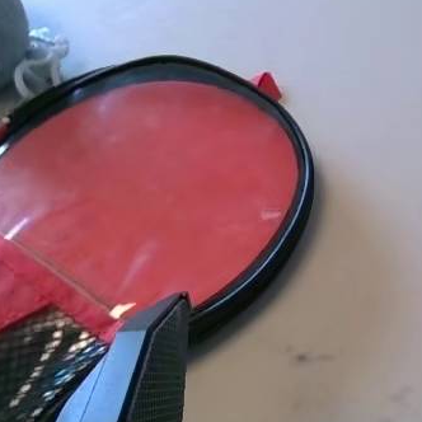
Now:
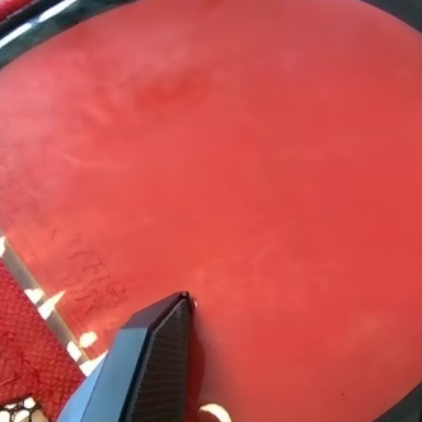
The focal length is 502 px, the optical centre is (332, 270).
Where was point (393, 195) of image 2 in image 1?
[247, 168]
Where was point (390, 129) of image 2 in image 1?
[240, 137]
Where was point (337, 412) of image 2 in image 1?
[239, 272]
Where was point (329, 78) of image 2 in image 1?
[201, 120]
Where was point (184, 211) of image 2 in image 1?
[137, 201]
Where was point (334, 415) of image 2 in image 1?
[238, 273]
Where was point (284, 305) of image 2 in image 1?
[200, 231]
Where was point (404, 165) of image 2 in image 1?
[251, 153]
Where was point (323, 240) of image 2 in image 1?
[215, 198]
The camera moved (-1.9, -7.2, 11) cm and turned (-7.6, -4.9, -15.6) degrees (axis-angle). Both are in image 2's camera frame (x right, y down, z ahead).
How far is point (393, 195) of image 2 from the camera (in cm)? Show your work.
Same point in image 1: (247, 168)
Lens distortion: small
Corrected for the turn = (247, 168) rotated by (7.6, 4.9, 15.6) degrees = (328, 84)
Shift in y = 84 - 195 = -111 px
Pixels from centre = 84 - 270 = -186 px
Depth = (focal length × move down - pixels from centre × move ahead) / shift = (502 × (-7.2) - (-186) × 11) / (-111) = (-3614.4 - (-2046)) / (-111) = -1568.4 / (-111) = 14.1 cm
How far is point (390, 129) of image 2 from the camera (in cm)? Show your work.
Same point in image 1: (240, 137)
Lens distortion: small
Corrected for the turn = (240, 137) rotated by (7.6, 4.9, 15.6) degrees = (330, 50)
Shift in y = 50 - 129 = -79 px
Pixels from centre = 50 - 270 = -220 px
Depth = (focal length × move down - pixels from centre × move ahead) / shift = (502 × (-7.2) - (-220) × 11) / (-79) = (-3614.4 - (-2420)) / (-79) = -1194.4 / (-79) = 15.1 cm
